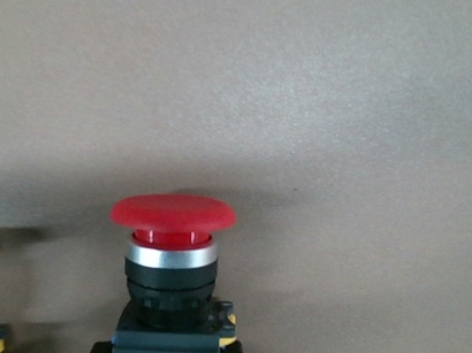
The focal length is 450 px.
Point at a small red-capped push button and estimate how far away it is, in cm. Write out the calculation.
Position in the image: (168, 221)
Edges: (115, 222), (234, 222)
Size in pixels = 234 - 115 = 119 px
Physical size ≈ 3.7 cm
Depth = focal length * physical size / size in pixels = 450 * 3.7 / 119 = 14.0 cm
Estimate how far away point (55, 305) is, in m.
0.17
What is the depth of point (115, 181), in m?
0.16
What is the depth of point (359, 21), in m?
0.15
